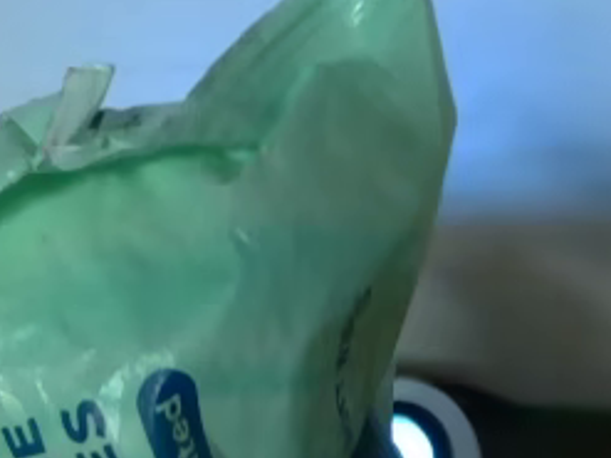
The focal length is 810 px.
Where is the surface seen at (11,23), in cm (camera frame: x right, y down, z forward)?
(-8.8, -6.2, 23.1)

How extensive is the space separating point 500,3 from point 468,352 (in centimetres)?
16.0

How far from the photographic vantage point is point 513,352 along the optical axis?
318 millimetres

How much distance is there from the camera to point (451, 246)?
27.6cm

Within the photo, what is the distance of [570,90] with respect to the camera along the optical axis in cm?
21.8

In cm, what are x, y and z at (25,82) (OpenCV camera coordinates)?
(-9.0, -4.7, 24.8)

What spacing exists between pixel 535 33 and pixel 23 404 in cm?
17.6

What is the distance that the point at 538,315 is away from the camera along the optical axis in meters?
0.297

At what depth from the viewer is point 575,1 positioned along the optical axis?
198 mm

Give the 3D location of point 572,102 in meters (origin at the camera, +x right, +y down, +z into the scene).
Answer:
(0.071, -0.034, 0.220)

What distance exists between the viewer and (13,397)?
0.063 meters

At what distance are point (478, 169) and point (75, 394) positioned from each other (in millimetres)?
199

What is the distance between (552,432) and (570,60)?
0.179 meters

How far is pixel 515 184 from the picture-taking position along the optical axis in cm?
24.8

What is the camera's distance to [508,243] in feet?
0.886

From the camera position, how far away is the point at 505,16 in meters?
0.204

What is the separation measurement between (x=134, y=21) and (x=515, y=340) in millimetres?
184
